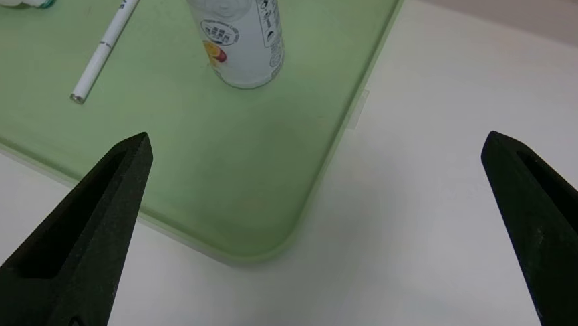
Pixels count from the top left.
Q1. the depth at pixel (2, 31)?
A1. Roughly 33.1 centimetres.

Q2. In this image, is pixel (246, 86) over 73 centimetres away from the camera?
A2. No.

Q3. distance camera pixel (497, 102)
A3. Roughly 28.7 centimetres.

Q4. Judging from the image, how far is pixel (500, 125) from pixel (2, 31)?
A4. Roughly 37.1 centimetres.

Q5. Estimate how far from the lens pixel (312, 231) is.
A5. Roughly 26.5 centimetres.

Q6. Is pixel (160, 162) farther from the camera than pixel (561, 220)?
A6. Yes.

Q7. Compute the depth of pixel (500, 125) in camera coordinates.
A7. Roughly 28.1 centimetres.

